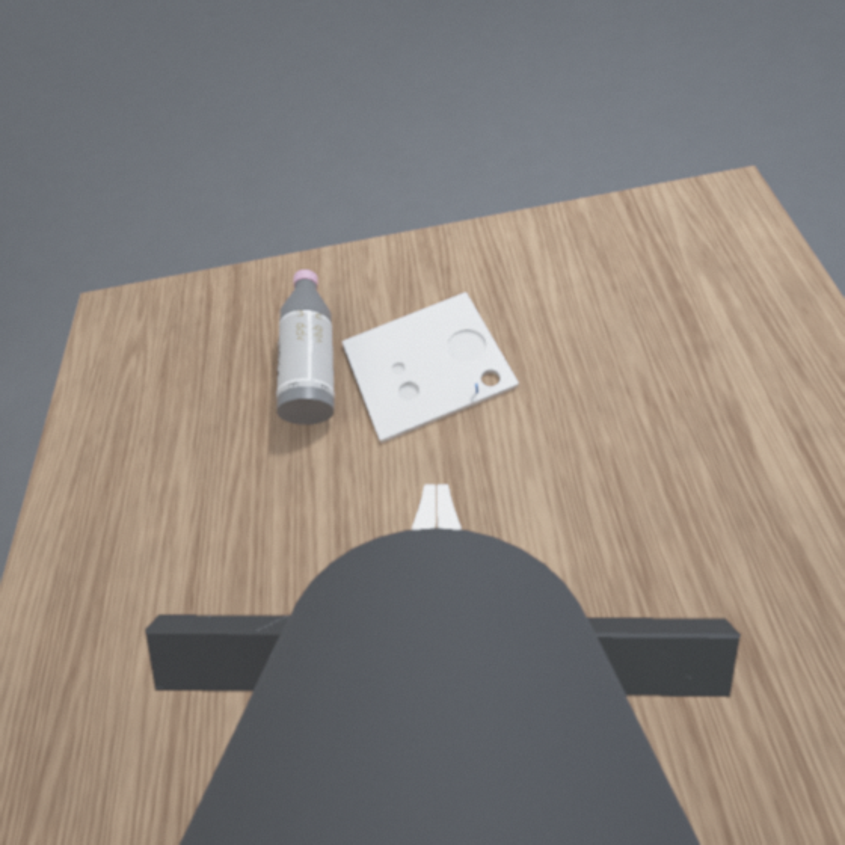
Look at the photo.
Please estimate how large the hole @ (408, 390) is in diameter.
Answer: Roughly 1.0 inches
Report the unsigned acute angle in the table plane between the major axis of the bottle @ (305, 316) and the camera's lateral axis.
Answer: Roughly 83 deg
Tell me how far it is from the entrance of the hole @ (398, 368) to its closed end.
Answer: Roughly 0.2 inches
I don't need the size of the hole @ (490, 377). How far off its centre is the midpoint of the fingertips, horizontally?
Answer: Roughly 8.9 inches
